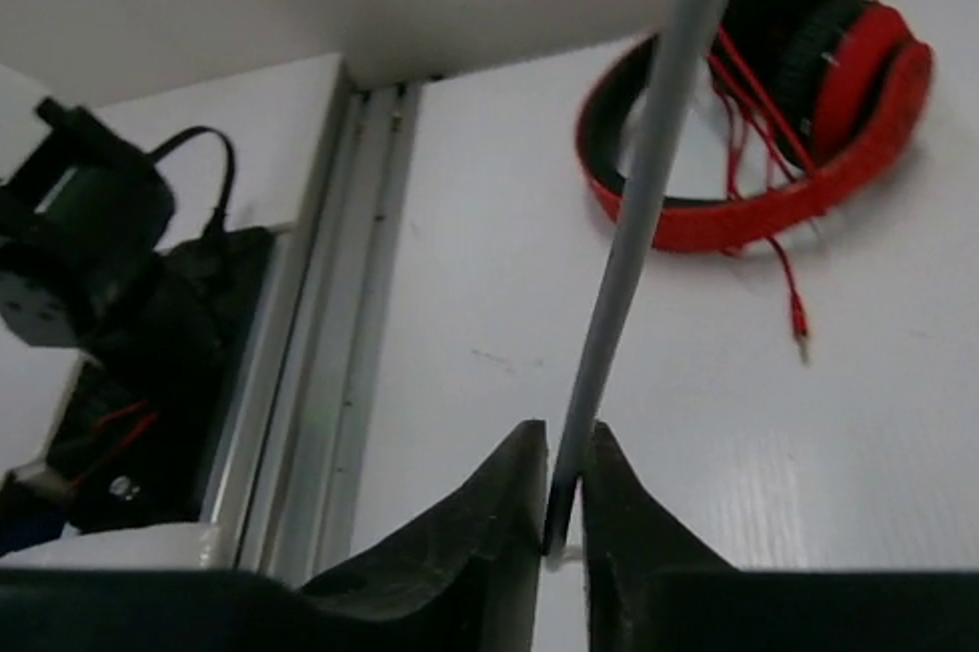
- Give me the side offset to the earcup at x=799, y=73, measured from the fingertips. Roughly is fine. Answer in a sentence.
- To line the gripper up with the earcup at x=799, y=73, it needs to move 104 mm right.
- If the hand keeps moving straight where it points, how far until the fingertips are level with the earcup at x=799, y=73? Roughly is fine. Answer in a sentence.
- The approach depth from the fingertips to the earcup at x=799, y=73 is about 260 mm.
